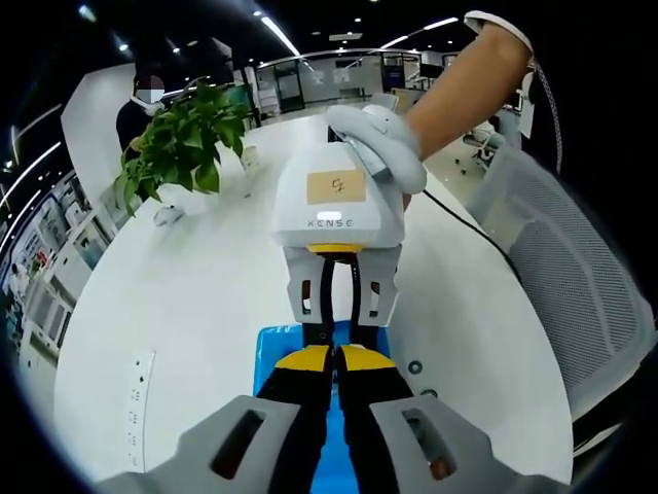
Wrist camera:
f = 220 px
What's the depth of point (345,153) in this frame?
95 millimetres
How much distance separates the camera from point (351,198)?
90 millimetres
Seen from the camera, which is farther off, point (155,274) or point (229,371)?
point (155,274)
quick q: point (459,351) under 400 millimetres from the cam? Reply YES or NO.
YES
